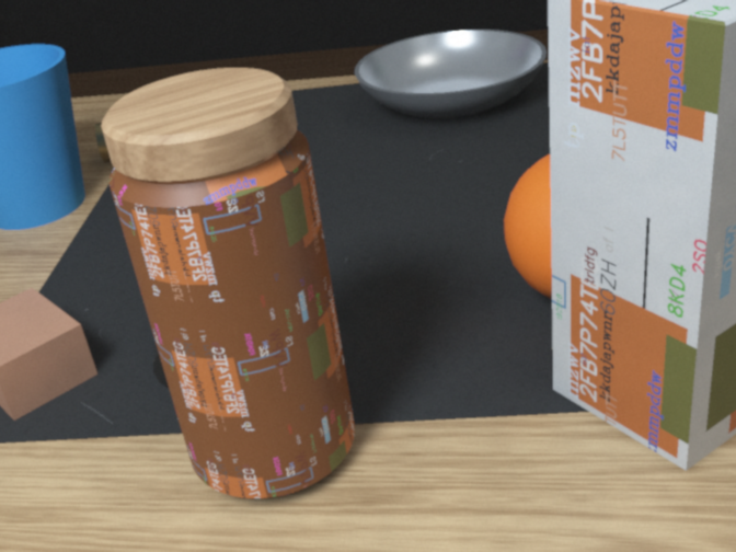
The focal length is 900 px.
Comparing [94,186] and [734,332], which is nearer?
[734,332]

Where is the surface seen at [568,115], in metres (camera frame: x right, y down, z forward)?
(0.063, -0.050, 0.284)

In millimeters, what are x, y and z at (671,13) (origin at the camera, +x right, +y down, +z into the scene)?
(80, -69, 240)

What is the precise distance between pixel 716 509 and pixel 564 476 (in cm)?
4.8

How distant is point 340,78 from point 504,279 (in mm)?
322

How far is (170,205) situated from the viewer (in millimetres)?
251

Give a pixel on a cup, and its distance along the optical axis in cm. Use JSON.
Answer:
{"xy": [10, 131], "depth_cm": 49.1}

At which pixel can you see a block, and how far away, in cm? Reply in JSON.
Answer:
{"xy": [24, 352], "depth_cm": 36.6}

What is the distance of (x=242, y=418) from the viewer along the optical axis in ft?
0.954

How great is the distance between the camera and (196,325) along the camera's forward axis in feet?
0.895

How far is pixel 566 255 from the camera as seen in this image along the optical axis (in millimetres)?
312

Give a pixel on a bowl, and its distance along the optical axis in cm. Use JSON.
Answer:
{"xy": [450, 71], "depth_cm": 65.0}

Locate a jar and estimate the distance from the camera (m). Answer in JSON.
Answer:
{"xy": [233, 276], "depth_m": 0.263}

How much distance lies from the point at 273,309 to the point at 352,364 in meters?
0.111

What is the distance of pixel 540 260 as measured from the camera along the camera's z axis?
36.8cm

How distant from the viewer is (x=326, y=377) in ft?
0.988

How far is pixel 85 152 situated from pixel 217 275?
1.321 feet

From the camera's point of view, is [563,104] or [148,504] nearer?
[563,104]

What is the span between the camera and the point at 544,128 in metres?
0.562

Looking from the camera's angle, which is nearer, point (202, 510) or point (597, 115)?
point (597, 115)

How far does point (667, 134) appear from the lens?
25.6cm
